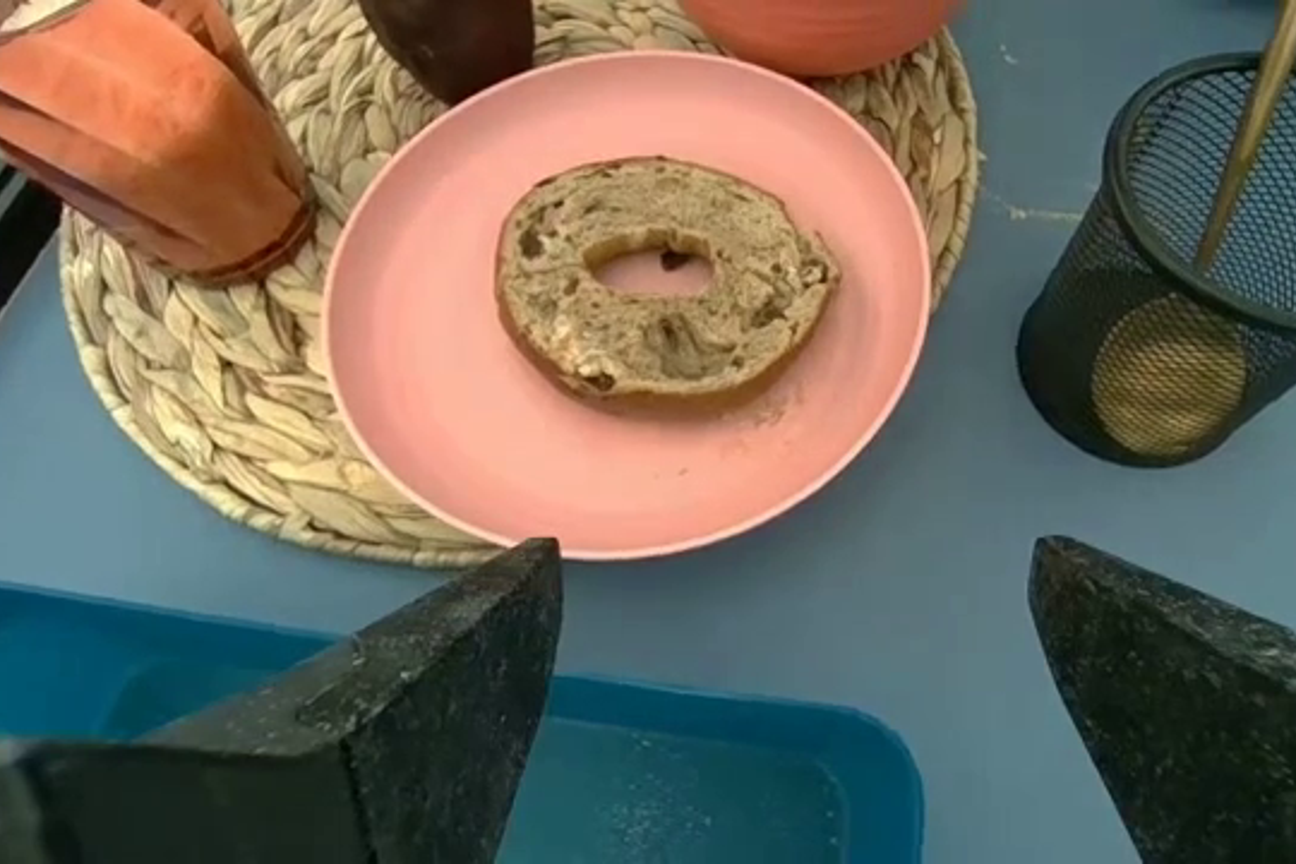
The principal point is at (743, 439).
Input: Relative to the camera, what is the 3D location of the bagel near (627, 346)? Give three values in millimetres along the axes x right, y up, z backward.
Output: [-36, 29, -242]
